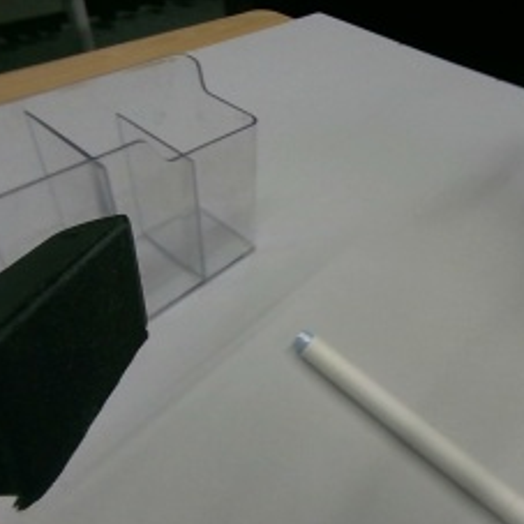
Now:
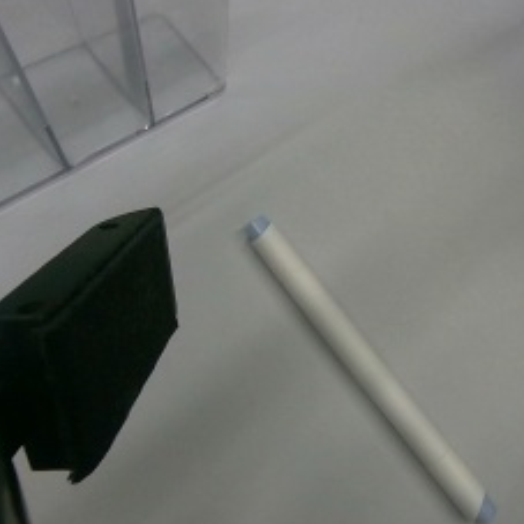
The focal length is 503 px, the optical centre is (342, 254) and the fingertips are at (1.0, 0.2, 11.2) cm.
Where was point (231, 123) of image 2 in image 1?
[265, 272]
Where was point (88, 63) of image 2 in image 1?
[149, 247]
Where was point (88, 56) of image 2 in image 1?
[148, 242]
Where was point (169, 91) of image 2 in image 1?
[212, 256]
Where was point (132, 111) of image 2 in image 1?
[186, 274]
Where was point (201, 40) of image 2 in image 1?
[234, 218]
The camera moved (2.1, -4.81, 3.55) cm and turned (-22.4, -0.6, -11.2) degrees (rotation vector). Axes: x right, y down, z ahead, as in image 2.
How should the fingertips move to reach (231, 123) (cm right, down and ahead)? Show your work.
Same point in image 1: (265, 272)
Lens distortion: small
Corrected for the turn = (265, 272) rotated by (22.4, 0.6, 11.2) degrees = (283, 52)
Parallax in y = 52 - 123 = -71 px
Pixels from centre = 52 - 254 = -202 px
Depth = (focal length × move down - pixels from centre × move ahead) / parallax = (503 × (-4.81) - (-202) × 3.55) / (-71) = (-2419.43 - (-717.1)) / (-71) = -1702.33 / (-71) = 24.0 cm
Right of the camera = (x - centre x) × depth / focal length = (231 - 342) × 24.0 / 503 = -5.3 cm
Down from the camera = (y - centre y) × depth / focal length = (123 - 254) × 24.0 / 503 = -6.3 cm
From the fingertips = (right, down, depth) - fingertips = (-5.3, -6.3, 24.0) - (1.0, 0.2, 11.2) = (-6.3, -6.5, 12.8) cm
Between the fingers? no
